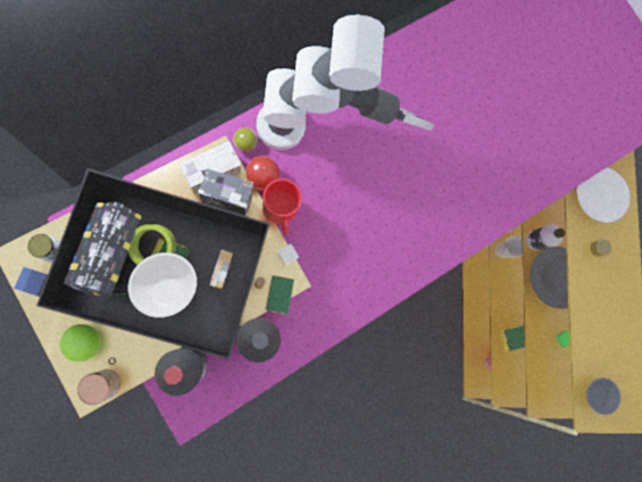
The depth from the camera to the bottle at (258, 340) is 1.1 meters.
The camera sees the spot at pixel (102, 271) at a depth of 1.2 meters.
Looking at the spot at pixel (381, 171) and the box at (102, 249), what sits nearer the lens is the box at (102, 249).
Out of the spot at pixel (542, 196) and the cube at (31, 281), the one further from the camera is the spot at pixel (542, 196).
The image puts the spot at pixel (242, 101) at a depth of 2.3 meters.
